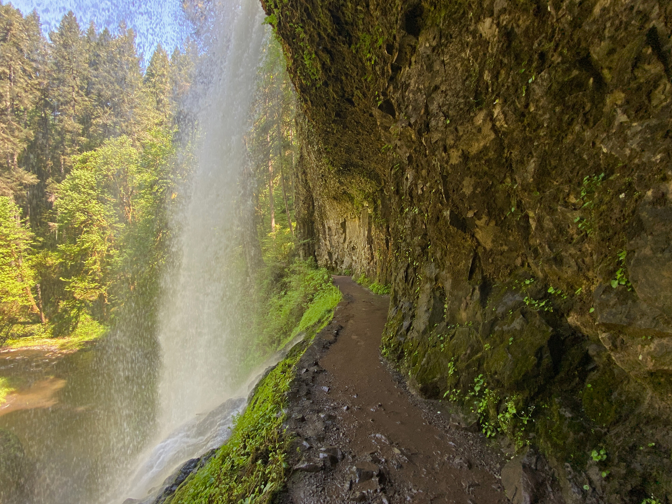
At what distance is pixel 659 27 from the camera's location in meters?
2.07

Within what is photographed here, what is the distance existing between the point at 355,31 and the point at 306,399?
21.0ft

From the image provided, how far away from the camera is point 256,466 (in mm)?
3516

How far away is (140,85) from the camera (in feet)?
106

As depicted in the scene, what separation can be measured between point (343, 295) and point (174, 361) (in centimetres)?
1001

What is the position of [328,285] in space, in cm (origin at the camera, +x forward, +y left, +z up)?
(1289, 32, -134)

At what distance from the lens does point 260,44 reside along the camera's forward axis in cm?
1582

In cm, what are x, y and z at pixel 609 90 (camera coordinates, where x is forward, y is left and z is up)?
(242, -204, 121)

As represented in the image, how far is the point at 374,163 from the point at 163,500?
9237 millimetres

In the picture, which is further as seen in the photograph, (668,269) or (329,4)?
(329,4)

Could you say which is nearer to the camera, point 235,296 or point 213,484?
point 213,484

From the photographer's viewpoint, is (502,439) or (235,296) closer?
(502,439)

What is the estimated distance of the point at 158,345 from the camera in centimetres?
1790

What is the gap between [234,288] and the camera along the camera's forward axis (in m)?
16.3

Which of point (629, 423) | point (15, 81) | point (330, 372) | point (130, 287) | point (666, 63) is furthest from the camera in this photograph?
point (15, 81)

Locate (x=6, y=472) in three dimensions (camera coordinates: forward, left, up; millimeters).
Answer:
(11108, 11519, -7698)

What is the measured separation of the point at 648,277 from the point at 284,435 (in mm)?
3691

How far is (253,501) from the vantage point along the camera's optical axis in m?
3.02

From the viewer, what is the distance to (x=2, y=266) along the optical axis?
1963 centimetres

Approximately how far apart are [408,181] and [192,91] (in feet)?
72.8

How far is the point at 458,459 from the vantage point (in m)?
3.26

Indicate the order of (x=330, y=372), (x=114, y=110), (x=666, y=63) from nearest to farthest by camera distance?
(x=666, y=63), (x=330, y=372), (x=114, y=110)

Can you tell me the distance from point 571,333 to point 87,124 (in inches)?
1516
